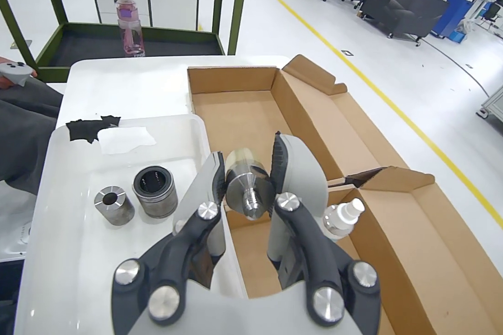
pink bottle in frame: Yes
small white bottle position in the image: column 343, row 218
can see the short steel cylinder: Yes
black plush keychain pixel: Not found
